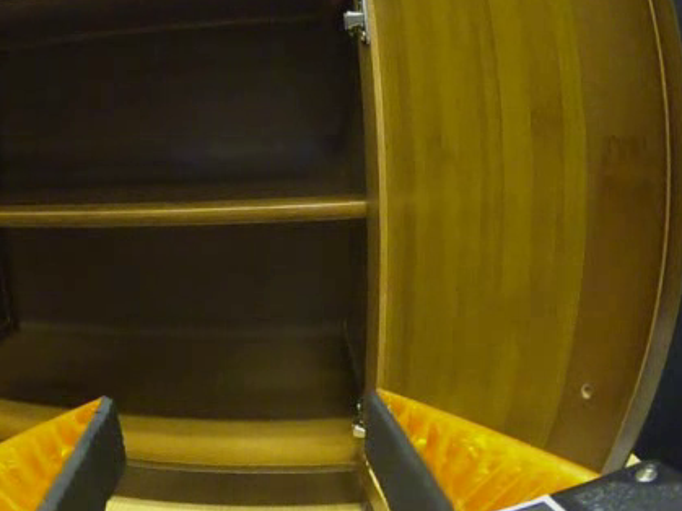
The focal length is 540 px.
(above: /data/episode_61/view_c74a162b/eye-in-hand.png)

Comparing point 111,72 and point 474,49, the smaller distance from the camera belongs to point 474,49.
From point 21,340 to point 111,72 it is 51.9cm.
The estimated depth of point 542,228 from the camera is 17.6cm.
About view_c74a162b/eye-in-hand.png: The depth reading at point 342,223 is 79.3cm.
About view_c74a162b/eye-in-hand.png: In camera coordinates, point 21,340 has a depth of 72.3cm.
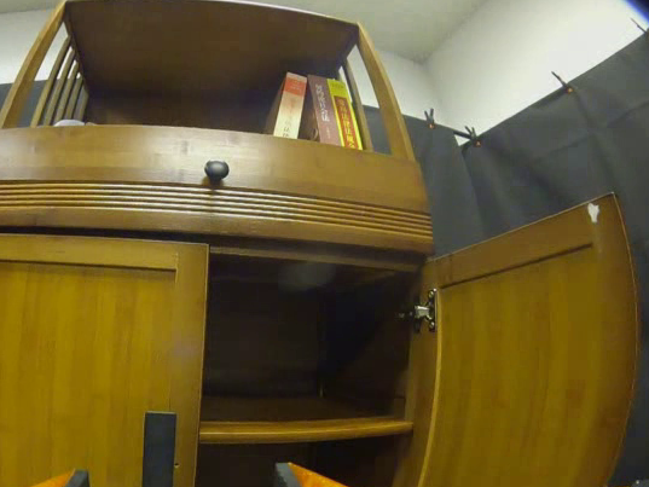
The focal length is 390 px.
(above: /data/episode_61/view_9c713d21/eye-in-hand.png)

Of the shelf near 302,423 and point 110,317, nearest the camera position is point 110,317.
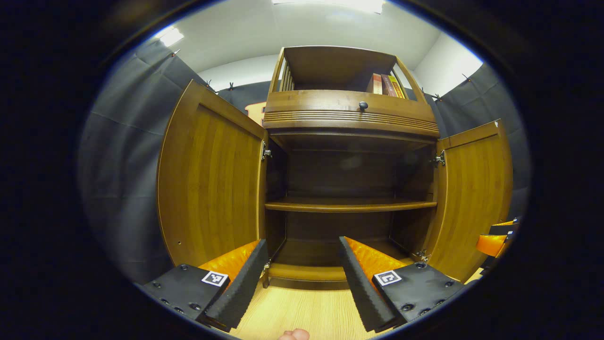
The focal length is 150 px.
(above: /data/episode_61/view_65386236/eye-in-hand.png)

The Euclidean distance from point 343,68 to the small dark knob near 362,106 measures 52.6cm.
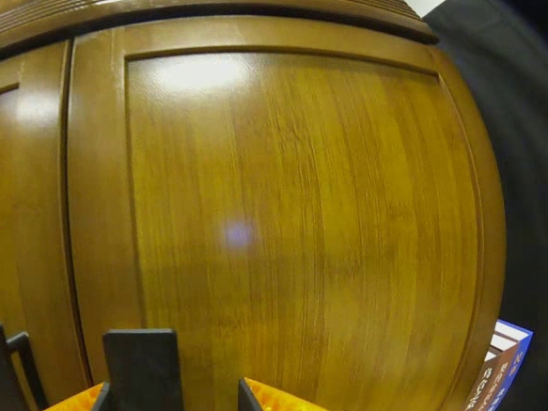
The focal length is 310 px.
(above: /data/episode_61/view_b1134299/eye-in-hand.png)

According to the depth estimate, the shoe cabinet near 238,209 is 14.6cm from the camera.
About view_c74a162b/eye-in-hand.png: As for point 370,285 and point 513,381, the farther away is point 370,285.
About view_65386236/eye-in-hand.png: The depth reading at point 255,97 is 97.7cm.
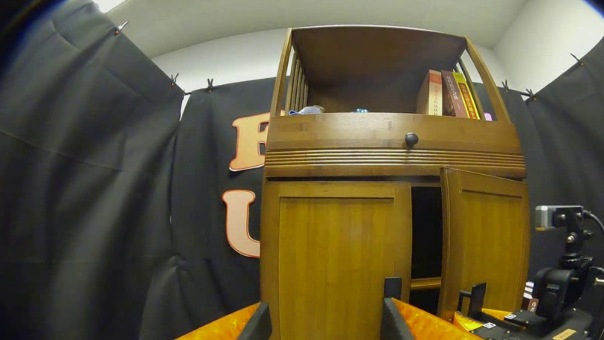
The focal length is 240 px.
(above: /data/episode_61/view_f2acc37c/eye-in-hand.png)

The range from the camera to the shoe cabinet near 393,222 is 38.3cm.
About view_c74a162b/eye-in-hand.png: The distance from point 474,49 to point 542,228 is 9.2cm.
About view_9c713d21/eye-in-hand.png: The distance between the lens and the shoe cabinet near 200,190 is 39.6cm.
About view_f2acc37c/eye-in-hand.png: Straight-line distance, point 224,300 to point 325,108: 105.4cm.
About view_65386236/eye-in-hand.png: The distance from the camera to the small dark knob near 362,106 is 35.4cm.
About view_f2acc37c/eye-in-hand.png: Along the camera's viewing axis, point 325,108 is 91.5cm out.
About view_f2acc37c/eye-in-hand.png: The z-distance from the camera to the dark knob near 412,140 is 40.9cm.
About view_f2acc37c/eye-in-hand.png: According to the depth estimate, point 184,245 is 90.2cm from the camera.
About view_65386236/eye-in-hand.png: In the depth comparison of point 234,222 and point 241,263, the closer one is point 241,263.
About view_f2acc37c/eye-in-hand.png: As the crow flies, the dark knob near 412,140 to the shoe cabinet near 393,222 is 17.7cm.
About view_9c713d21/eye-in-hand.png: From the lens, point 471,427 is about 33.9cm away.
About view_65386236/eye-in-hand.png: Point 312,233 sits 68.9cm from the camera.
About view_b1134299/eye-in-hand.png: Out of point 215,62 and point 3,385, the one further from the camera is point 215,62.
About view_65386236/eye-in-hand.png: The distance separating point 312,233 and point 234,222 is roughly 51.7cm.
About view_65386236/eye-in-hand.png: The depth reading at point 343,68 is 62.1cm.
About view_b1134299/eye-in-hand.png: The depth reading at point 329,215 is 15.6cm.
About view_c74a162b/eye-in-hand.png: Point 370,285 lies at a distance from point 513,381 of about 22.8cm.
